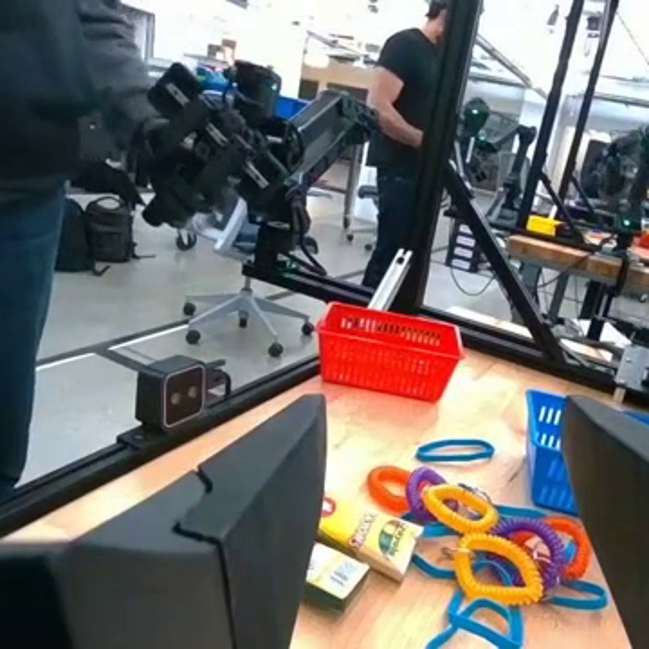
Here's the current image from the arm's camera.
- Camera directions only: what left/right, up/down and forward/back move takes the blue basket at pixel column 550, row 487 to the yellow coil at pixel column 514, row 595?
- 2.0 inches left, 1.3 inches down and 4.3 inches back
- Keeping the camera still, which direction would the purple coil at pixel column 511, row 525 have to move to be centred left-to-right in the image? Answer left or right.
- left
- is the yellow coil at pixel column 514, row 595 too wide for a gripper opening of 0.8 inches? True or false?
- true
